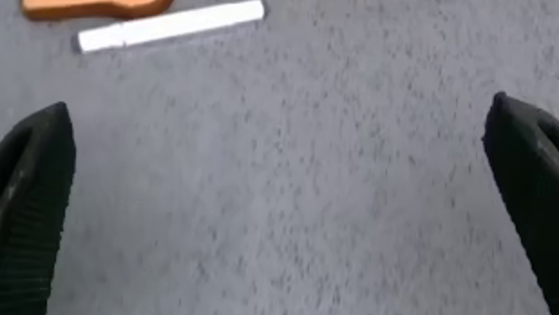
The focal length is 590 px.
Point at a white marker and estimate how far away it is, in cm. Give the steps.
Pixel: (194, 20)
Edges: (78, 42), (265, 9)
Size in pixels = sqrt((265 - 78)^2 + (42 - 9)^2) = 190 px
Physical size: about 14.4 cm
Distance = focal length * physical size / size in pixels = 590 * 14.4 / 190 = 44.7 cm
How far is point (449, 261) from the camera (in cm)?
40.7
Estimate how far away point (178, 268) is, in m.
0.39
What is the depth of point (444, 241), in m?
0.41
